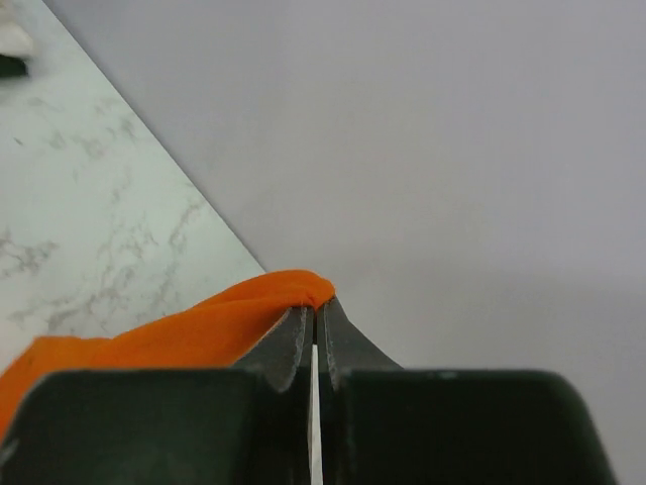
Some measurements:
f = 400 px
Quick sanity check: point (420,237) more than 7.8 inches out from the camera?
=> yes
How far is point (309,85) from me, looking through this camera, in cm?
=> 44.8 centimetres
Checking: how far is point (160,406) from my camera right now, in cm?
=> 3.2 centimetres
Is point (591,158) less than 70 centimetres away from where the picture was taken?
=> yes
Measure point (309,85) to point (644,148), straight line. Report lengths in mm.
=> 321 millimetres
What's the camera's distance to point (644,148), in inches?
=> 12.3 inches
